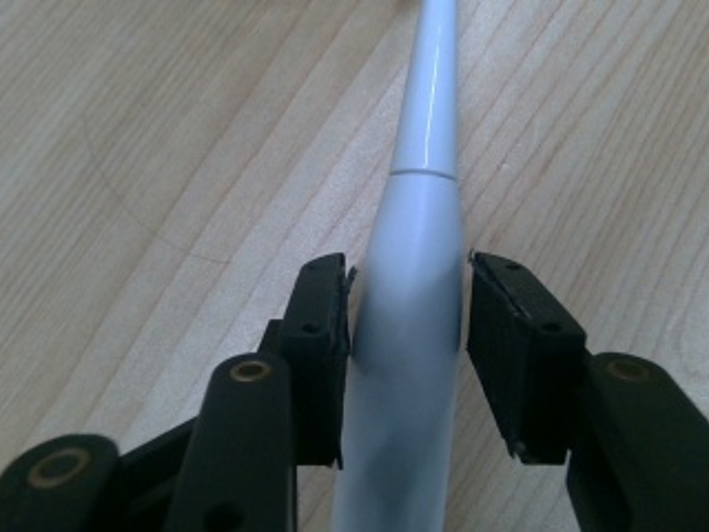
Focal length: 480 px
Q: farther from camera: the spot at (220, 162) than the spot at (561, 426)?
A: yep
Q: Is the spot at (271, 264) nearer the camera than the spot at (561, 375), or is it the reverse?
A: the spot at (561, 375)
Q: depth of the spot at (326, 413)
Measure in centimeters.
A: 7.5 cm
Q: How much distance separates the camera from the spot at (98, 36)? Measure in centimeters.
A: 13.2 cm
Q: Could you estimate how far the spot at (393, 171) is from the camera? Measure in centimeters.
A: 9.7 cm
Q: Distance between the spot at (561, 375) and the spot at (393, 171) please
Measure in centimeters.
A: 4.9 cm
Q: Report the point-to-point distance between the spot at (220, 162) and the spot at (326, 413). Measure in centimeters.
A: 7.9 cm
